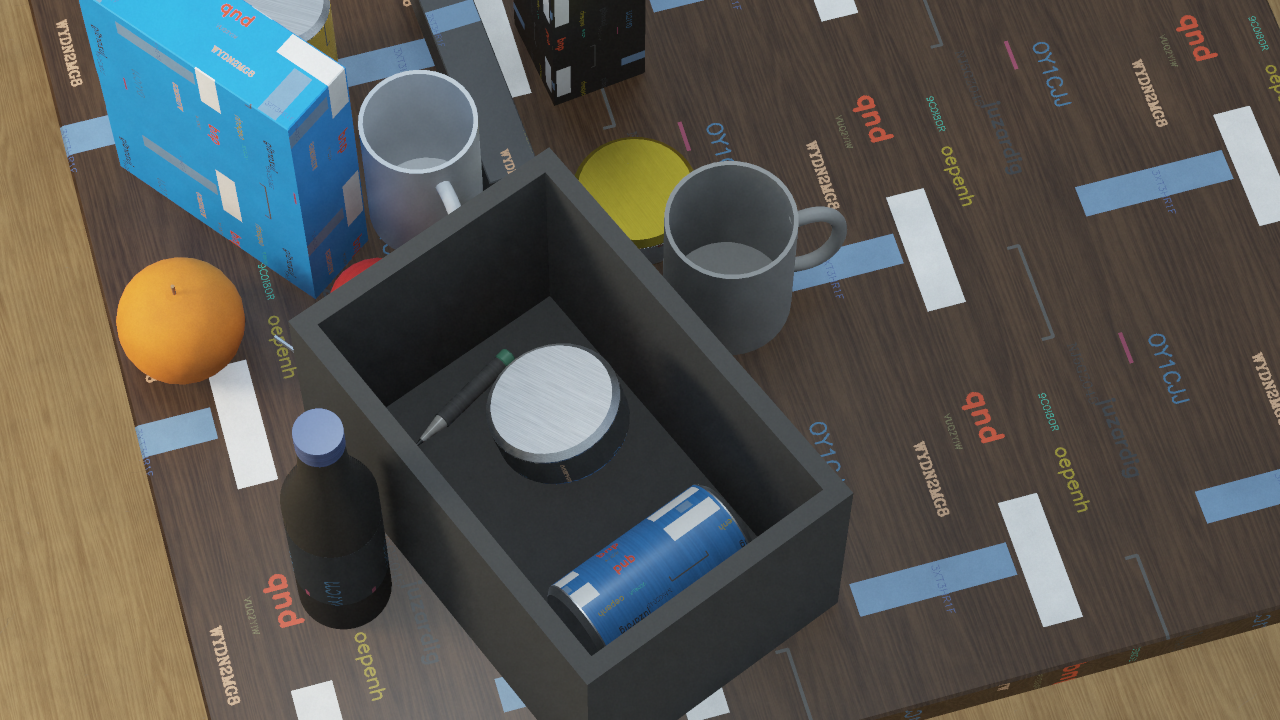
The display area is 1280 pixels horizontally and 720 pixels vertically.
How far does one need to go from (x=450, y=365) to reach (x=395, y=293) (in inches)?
5.71

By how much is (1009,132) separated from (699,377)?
14.06 inches

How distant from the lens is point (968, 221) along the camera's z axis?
2.39 meters

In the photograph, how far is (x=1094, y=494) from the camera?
2.30 metres

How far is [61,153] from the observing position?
3.47 metres

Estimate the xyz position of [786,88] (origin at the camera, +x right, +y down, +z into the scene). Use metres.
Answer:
(0.101, -0.187, 2.437)

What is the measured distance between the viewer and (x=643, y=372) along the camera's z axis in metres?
2.28

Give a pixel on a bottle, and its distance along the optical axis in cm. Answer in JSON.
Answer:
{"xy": [334, 527], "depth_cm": 212.4}

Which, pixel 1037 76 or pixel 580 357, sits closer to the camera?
pixel 580 357

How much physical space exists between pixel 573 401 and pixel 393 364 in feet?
0.53

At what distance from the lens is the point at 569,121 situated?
2.42 m

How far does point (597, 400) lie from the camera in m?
2.17

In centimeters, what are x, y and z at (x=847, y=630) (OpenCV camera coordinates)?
(13.2, 17.2, 225.8)

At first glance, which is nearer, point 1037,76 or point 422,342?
point 422,342

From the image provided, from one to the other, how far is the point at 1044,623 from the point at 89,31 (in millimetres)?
714

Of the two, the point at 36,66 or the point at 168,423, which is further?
the point at 36,66

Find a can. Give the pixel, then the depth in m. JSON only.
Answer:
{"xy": [558, 413], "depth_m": 2.169}

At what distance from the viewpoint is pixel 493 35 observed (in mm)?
2454

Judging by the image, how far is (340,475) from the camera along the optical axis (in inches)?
82.38
